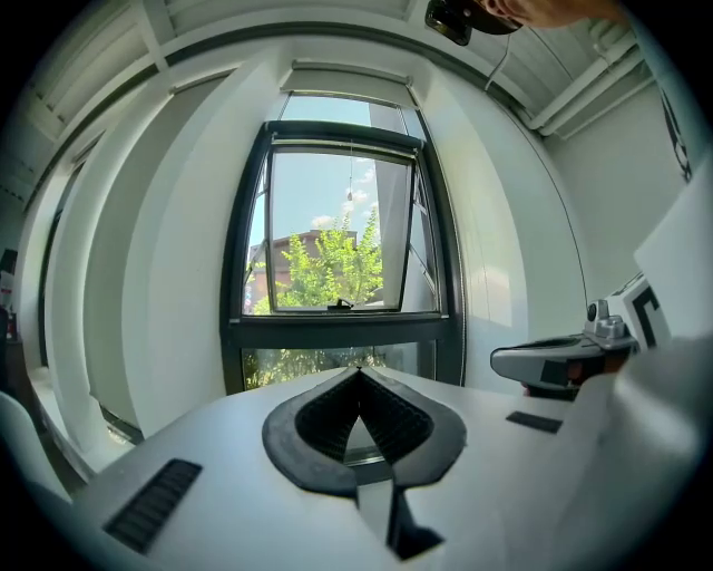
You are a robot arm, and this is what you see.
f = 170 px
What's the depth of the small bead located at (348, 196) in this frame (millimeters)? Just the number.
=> 732
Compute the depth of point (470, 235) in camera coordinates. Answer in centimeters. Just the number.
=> 50.8
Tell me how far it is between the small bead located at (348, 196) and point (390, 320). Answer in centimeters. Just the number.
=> 58.2
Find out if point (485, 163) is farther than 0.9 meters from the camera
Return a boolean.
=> false
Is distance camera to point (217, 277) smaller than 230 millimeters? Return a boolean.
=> false
